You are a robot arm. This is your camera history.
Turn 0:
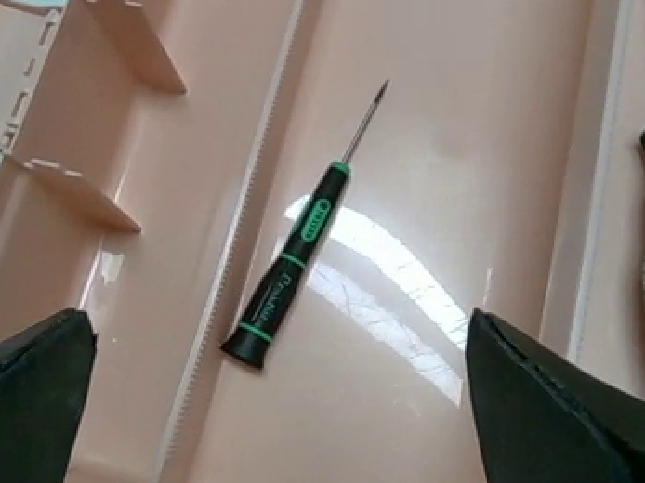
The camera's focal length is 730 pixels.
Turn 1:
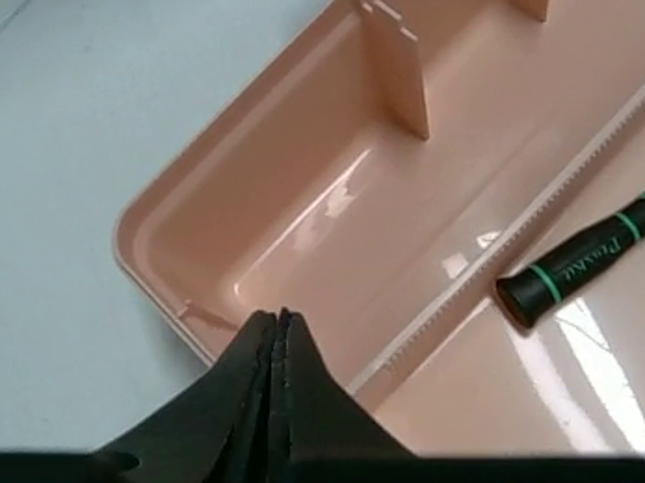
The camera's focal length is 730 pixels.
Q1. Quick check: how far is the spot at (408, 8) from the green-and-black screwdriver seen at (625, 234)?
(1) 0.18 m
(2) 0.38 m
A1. (1) 0.18 m

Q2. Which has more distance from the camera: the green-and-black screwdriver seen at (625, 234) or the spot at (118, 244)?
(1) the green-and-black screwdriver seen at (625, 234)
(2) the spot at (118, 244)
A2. (2) the spot at (118, 244)

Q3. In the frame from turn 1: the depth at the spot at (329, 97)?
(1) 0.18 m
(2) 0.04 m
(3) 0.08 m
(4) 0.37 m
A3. (4) 0.37 m

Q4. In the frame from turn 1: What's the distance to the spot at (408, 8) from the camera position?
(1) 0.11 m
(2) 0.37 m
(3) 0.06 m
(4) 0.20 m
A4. (2) 0.37 m

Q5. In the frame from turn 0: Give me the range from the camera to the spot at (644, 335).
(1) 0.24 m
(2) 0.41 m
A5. (1) 0.24 m

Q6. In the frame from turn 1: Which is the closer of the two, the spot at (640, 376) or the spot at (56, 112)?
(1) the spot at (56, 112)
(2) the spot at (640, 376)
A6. (2) the spot at (640, 376)

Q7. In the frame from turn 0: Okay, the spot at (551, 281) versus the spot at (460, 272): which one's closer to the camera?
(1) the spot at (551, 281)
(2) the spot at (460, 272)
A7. (1) the spot at (551, 281)

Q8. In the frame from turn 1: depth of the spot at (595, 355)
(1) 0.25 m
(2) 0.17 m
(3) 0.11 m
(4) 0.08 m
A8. (1) 0.25 m

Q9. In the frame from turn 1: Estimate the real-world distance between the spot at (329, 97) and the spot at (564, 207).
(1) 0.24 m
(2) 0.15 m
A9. (2) 0.15 m

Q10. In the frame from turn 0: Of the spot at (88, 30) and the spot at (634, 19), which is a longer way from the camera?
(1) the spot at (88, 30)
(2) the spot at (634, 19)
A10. (1) the spot at (88, 30)

